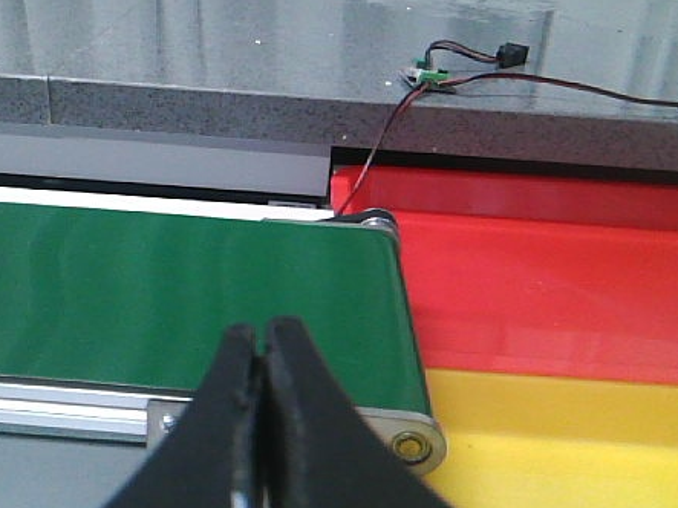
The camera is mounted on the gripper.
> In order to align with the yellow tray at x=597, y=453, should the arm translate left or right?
Right
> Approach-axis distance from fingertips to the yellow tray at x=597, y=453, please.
0.203 m
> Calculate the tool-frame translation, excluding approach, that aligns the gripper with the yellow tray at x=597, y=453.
0.163 m to the right, 0.187 m down
